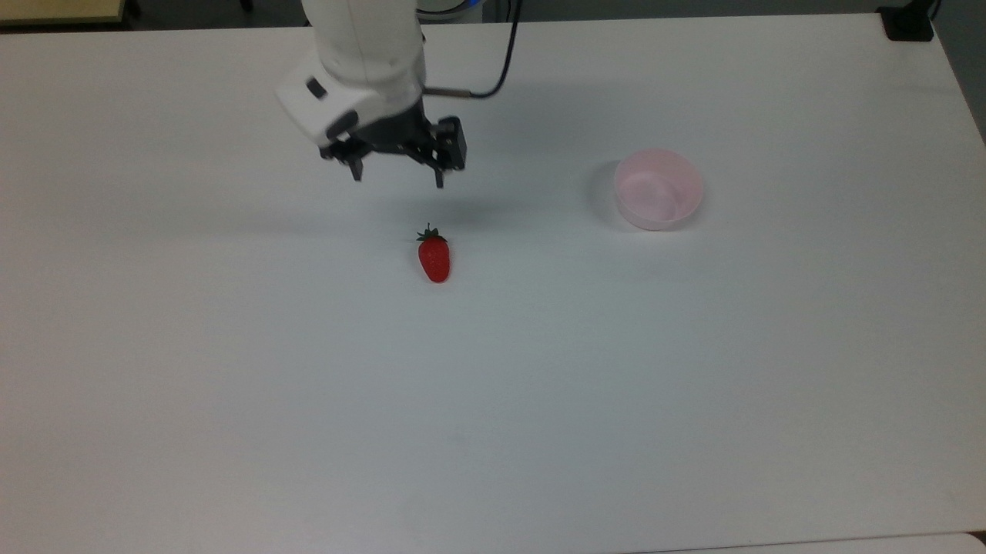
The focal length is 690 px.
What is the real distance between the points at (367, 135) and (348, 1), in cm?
17.3
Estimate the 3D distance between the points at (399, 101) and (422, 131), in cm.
8.5
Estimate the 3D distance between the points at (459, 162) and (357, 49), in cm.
20.9
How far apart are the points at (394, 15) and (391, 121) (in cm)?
12.9
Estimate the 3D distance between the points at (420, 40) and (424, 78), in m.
0.040
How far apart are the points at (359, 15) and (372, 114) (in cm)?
10.9
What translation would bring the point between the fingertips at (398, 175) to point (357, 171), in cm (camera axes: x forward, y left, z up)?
-1.1, 4.4, 0.3
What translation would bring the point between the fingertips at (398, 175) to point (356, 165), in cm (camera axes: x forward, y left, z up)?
-2.5, 4.3, 0.7
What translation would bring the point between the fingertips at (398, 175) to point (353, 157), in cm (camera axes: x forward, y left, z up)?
-5.0, 4.1, 1.2
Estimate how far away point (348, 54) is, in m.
0.531
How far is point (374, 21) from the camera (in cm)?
49.6
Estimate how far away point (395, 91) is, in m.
0.574
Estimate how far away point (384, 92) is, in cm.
57.0
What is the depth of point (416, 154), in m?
0.695
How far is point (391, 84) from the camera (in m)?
0.564
